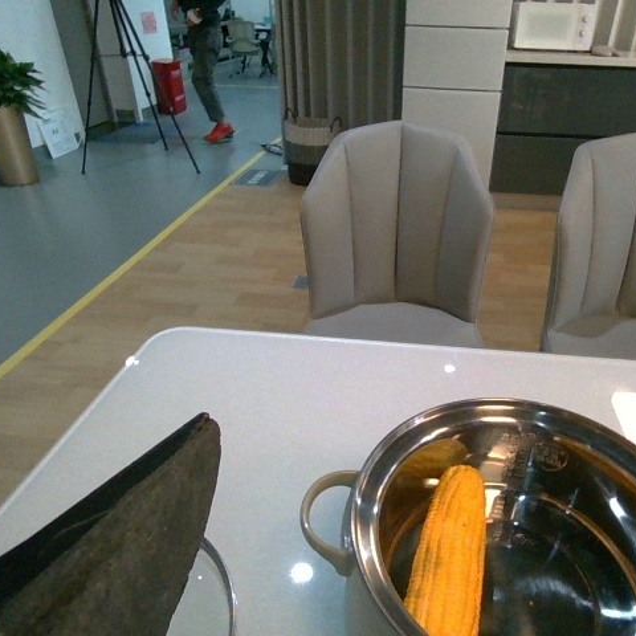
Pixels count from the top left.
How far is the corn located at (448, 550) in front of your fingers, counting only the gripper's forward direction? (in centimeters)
15.6

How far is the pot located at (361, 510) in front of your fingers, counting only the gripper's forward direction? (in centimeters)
17.3

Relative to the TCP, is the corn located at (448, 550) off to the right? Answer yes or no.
Yes.

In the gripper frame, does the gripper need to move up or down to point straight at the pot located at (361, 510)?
down

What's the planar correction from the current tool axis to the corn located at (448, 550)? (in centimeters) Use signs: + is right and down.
(3.4, 24.1)

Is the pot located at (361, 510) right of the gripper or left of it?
left

